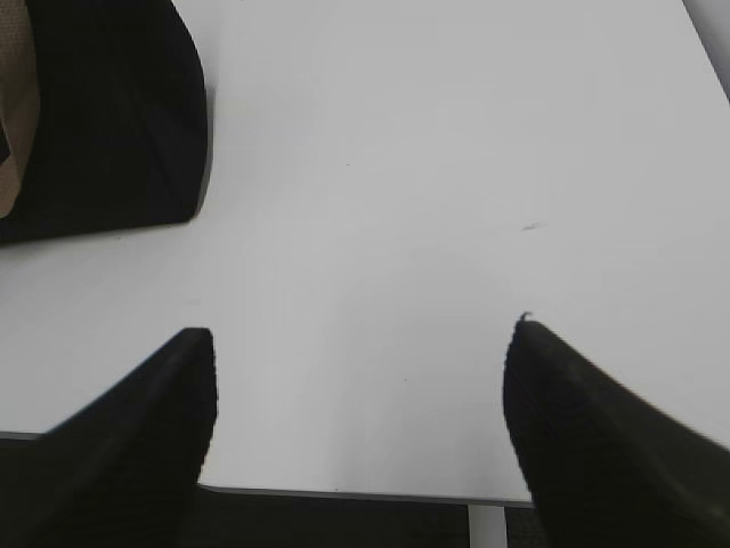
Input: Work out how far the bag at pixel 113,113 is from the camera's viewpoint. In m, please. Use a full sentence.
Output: The range from the camera to the bag at pixel 113,113 is 0.335 m.
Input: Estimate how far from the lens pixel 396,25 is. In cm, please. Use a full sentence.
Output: The range from the camera to pixel 396,25 is 49.3 cm.
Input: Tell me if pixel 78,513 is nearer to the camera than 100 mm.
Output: Yes.
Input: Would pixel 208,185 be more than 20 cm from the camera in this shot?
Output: Yes.
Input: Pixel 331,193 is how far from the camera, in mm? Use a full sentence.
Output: Pixel 331,193 appears at a camera distance of 397 mm.
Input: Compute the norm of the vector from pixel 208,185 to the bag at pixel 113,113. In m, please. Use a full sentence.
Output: Pixel 208,185 and the bag at pixel 113,113 sit about 0.087 m from each other.
